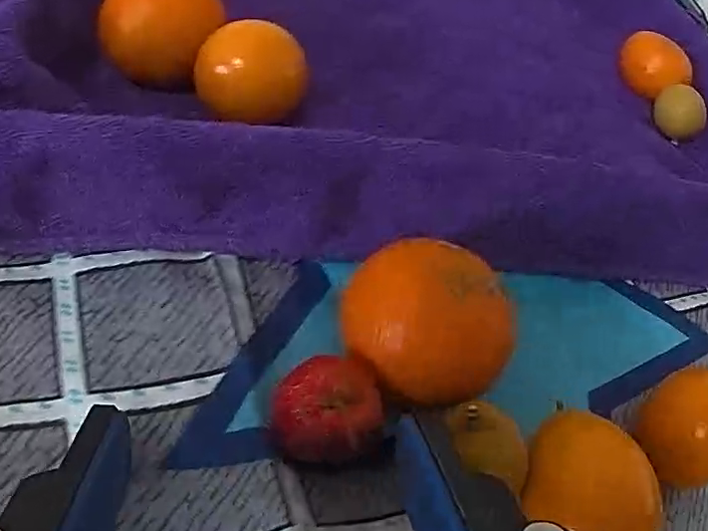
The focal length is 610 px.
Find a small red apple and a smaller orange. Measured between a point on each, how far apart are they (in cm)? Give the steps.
Small red apple: pixel (327, 414), depth ≈ 11.9 cm
Smaller orange: pixel (250, 73), depth ≈ 17.0 cm
Difference in the image plane ≈ 8.6 cm
Depth difference = 17.0 − 11.9 = 5.1 cm
Distance = √(difference in the image plane² + depth difference²) = √(8.6² + 5.1²) = 10.0 cm
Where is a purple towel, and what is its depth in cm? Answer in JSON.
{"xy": [471, 109], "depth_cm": 21.3}
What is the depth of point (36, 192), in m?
0.138
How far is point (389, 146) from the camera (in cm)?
14.0
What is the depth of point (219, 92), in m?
0.172
